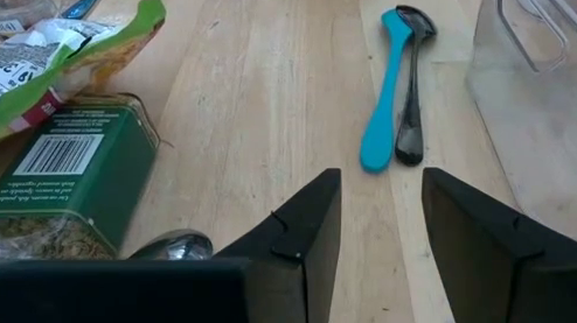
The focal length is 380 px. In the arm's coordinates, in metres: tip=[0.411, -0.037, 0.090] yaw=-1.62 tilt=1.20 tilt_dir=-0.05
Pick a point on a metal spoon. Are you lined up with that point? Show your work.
Metal spoon: pixel (408, 148)
Going straight down, the gripper lands at: (366, 304)
Error right in the picture ≈ 0.028 m
Error up in the picture ≈ 0.086 m
Picture right, in the arm's axes = (cos(yaw), sin(yaw)) = (cos(-1.62), sin(-1.62)) = (-0.049, -0.999)
Picture up, in the arm's axes = (-sin(yaw), cos(yaw)) = (0.999, -0.049)
Move = error right * picture right + error up * picture up = 0.028 * (-0.049, -0.999) + 0.086 * (0.999, -0.049) = (0.085, -0.032) m
Target = tip + move = (0.411, -0.037) + (0.085, -0.032) = (0.496, -0.069) m
Length of the move = sqrt(0.085^2 + (-0.032)^2) = 0.091 m
Lined up (within 0.02 m)? 0.091 >= 0.02, so no
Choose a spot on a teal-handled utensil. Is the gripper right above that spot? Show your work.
Teal-handled utensil: pixel (377, 144)
Going straight down, the gripper lands at: (366, 304)
Error right in the picture ≈ 0.010 m
Error up in the picture ≈ 0.089 m
Picture right, in the arm's axes = (cos(yaw), sin(yaw)) = (cos(-1.62), sin(-1.62)) = (-0.049, -0.999)
Picture up, in the arm's axes = (-sin(yaw), cos(yaw)) = (0.999, -0.049)
Move = error right * picture right + error up * picture up = 0.010 * (-0.049, -0.999) + 0.089 * (0.999, -0.049) = (0.088, -0.014) m
Target = tip + move = (0.411, -0.037) + (0.088, -0.014) = (0.499, -0.051) m
Length of the move = sqrt(0.088^2 + (-0.014)^2) = 0.089 m
Lined up (within 0.02 m)? 0.089 >= 0.02, so no
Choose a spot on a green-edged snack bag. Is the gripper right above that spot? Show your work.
Green-edged snack bag: pixel (60, 58)
Going straight down, the gripper lands at: (366, 304)
Error right in the picture ≈ -0.136 m
Error up in the picture ≈ 0.070 m
Picture right, in the arm's axes = (cos(yaw), sin(yaw)) = (cos(-1.62), sin(-1.62)) = (-0.049, -0.999)
Picture up, in the arm's axes = (-sin(yaw), cos(yaw)) = (0.999, -0.049)
Move = error right * picture right + error up * picture up = -0.136 * (-0.049, -0.999) + 0.070 * (0.999, -0.049) = (0.077, 0.132) m
Target = tip + move = (0.411, -0.037) + (0.077, 0.132) = (0.488, 0.095) m
Length of the move = sqrt(0.077^2 + 0.132^2) = 0.153 m
Lined up (within 0.02 m)? 0.153 >= 0.02, so no
